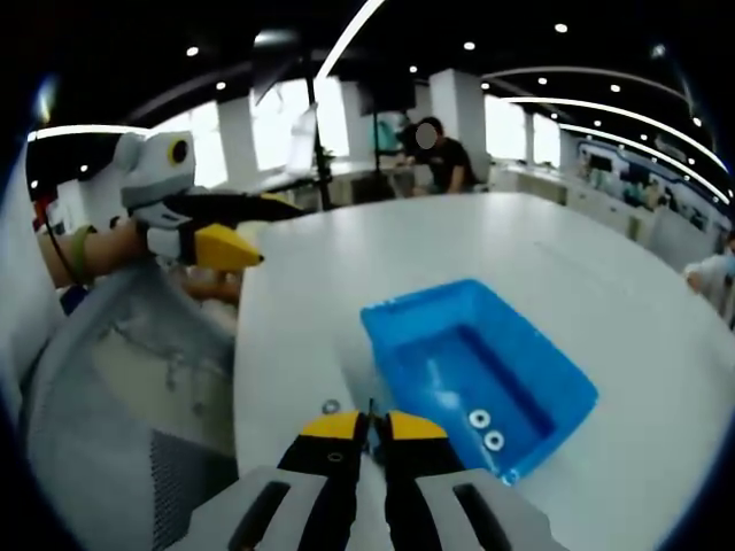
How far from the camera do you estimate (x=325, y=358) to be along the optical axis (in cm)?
22.7

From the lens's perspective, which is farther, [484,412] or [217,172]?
[217,172]

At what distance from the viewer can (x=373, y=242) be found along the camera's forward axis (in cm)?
45.8

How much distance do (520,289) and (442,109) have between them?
382.4 centimetres

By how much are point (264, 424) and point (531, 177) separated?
3.35 metres

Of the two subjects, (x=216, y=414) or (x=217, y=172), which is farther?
(x=217, y=172)

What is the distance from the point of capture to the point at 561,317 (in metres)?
0.24

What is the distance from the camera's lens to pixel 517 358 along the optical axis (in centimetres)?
17.6

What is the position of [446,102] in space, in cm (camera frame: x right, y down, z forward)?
(111.1, -281.8, 266.1)

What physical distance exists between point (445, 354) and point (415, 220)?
16.37 inches

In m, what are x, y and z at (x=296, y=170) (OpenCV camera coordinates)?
(-0.267, -0.439, 0.767)

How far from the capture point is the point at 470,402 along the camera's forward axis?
0.560ft

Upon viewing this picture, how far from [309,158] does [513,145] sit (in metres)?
5.20

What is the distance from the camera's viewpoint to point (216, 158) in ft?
9.40

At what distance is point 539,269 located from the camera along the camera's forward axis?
1.115 feet

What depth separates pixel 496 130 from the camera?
351.1cm

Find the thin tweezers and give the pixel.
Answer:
(372, 417)
